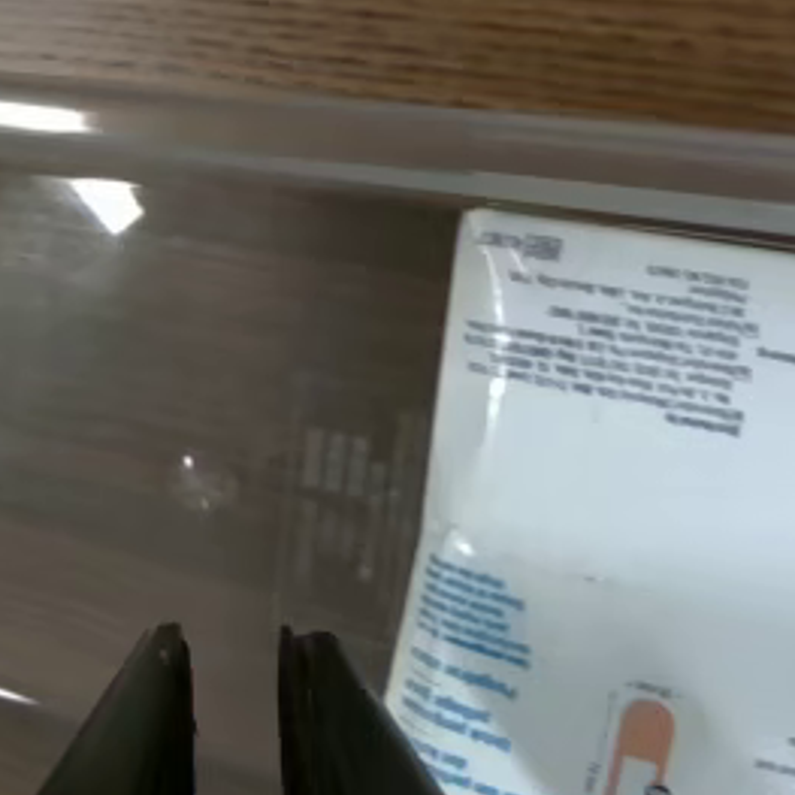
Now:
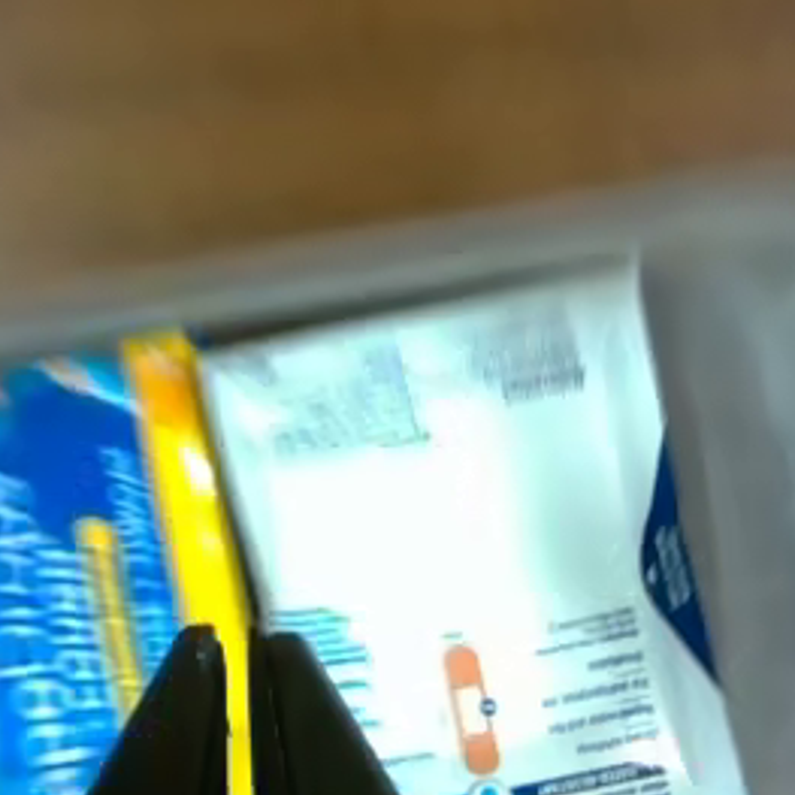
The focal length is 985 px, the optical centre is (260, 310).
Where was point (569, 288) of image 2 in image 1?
moved
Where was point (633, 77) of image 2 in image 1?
out of view
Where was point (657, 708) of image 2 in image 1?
out of view
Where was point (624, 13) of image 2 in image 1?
out of view
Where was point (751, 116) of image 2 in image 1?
out of view
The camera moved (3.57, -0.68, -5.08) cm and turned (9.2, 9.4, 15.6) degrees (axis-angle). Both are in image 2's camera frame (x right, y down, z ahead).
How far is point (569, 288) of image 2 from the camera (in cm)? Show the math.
In image 1: it moved, so can't triangulate
Depth by eye ≈ 17.5 cm
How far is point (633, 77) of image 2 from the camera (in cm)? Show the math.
In image 1: out of view, so can't triangulate
Depth by eye ≈ 21.5 cm
